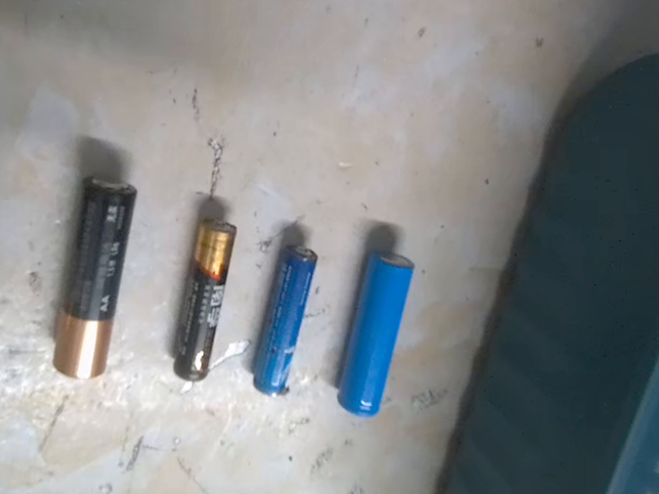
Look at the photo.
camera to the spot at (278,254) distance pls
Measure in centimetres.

The camera is 18.0 centimetres from the spot at (278,254).

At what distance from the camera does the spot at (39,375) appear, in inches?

6.3 inches from the camera.

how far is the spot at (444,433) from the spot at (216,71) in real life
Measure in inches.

6.0 inches or so.

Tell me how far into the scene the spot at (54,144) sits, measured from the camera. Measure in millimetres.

142 millimetres.

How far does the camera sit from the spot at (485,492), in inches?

Depth: 8.4 inches.

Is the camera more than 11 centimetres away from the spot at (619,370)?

yes

